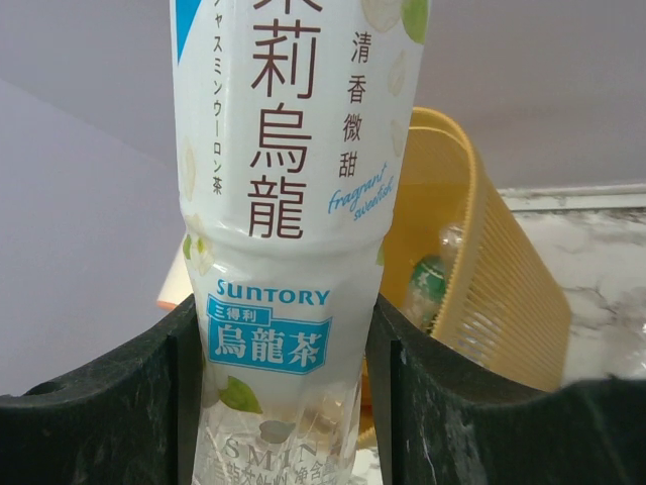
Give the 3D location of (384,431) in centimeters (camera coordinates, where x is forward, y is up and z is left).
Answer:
(10.3, -4.5, -1.4)

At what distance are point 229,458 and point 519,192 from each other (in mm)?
539

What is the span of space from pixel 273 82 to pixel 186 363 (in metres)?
0.066

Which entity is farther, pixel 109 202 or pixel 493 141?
pixel 109 202

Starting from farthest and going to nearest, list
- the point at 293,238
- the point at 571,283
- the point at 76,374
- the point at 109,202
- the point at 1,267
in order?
the point at 109,202 > the point at 1,267 > the point at 571,283 > the point at 293,238 > the point at 76,374

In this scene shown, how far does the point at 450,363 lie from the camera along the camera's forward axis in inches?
3.40

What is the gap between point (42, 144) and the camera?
0.737 m

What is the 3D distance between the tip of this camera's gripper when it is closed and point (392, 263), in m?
0.411

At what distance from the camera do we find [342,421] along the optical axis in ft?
0.429

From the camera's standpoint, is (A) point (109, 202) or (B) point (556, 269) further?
(A) point (109, 202)

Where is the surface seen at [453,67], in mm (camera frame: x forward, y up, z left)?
(402, 160, -119)

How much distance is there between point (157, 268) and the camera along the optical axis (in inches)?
34.88

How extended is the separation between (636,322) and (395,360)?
1.471 ft

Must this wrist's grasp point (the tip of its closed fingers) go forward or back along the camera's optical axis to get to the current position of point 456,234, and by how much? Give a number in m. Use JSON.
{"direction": "forward", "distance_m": 0.291}

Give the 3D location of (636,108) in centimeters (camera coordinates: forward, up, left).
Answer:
(39.0, 11.7, -27.4)

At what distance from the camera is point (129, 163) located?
843 mm

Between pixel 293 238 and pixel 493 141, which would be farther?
pixel 493 141

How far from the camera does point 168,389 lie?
3.50 inches

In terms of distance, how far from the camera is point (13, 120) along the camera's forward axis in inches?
27.84

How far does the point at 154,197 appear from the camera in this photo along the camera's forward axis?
88.0 centimetres

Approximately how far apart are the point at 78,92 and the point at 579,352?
0.774m

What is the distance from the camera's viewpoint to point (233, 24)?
8.3cm

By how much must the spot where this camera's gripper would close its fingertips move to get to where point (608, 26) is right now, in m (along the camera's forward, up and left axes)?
(0.173, 0.175, -0.219)

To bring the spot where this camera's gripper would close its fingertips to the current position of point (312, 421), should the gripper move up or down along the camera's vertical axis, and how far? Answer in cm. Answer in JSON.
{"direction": "down", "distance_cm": 3.2}

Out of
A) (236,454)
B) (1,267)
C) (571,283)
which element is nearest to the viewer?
(236,454)

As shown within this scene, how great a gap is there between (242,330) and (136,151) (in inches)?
33.26

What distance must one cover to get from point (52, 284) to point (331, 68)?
0.825 meters
